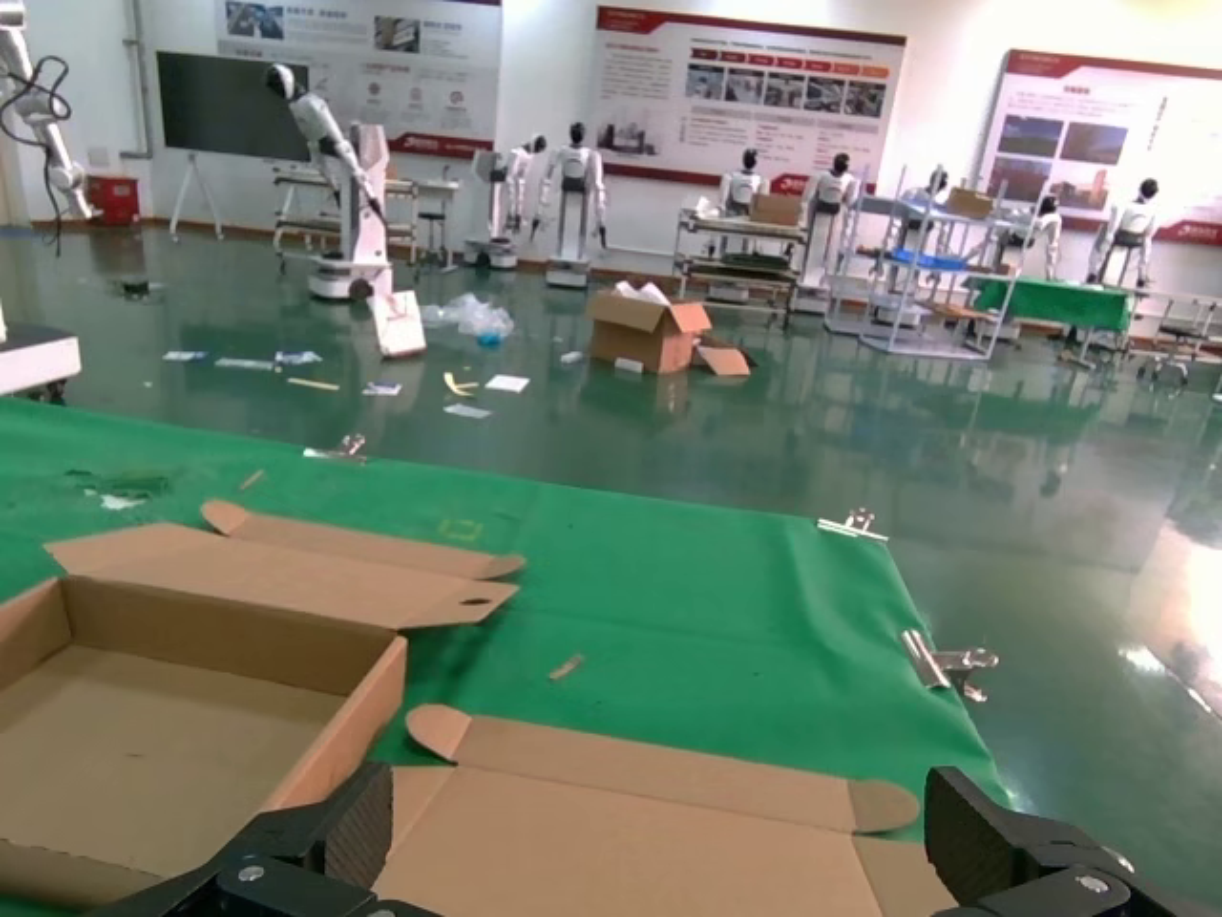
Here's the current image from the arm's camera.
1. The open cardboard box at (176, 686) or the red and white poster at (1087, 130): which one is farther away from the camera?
red and white poster
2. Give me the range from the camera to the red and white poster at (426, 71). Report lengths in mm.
6965
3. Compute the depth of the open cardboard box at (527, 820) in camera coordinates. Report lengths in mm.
406
